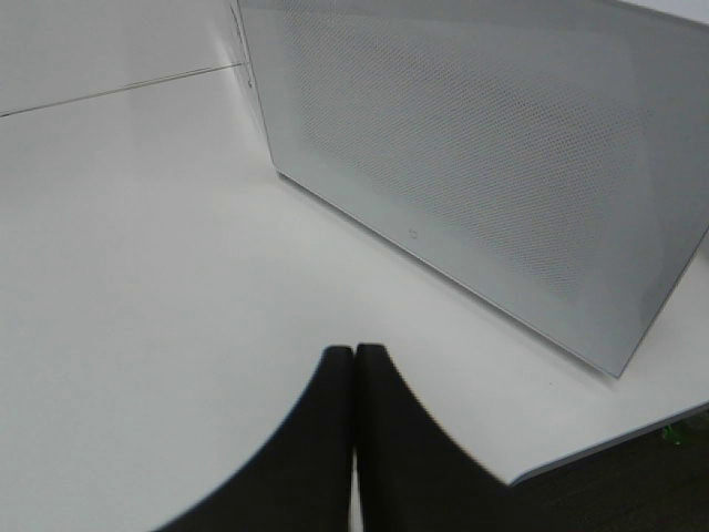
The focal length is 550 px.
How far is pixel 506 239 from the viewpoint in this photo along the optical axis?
350 millimetres

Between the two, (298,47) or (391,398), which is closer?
(391,398)

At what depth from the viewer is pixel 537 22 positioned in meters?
0.25

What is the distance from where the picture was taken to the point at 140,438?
37.6cm

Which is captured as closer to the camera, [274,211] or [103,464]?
[103,464]

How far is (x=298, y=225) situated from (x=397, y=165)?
0.471ft

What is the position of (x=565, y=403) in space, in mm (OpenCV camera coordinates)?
(143, 109, 370)

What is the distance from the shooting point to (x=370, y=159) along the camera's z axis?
1.355 feet

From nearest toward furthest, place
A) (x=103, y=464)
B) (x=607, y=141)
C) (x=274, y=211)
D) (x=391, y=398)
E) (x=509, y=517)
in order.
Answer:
(x=509, y=517) < (x=391, y=398) < (x=607, y=141) < (x=103, y=464) < (x=274, y=211)

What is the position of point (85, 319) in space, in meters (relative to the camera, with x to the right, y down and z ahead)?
(-0.217, 0.064, 0.449)

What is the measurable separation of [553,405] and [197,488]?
0.24 m

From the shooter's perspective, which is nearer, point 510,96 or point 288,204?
point 510,96

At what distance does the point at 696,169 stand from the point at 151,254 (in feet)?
1.38

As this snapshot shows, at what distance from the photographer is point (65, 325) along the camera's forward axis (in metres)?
0.45

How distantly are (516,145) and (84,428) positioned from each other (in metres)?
0.34

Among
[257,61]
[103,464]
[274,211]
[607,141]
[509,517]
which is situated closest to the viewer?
[509,517]

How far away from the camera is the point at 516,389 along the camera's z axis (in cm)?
37.9

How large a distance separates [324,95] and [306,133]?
0.196 ft

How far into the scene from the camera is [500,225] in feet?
1.14

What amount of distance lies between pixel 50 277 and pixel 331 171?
0.26 metres

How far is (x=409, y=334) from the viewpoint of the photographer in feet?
1.36

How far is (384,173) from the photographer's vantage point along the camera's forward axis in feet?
1.34

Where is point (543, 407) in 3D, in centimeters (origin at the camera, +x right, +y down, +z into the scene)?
(12.8, 11.1, 36.9)
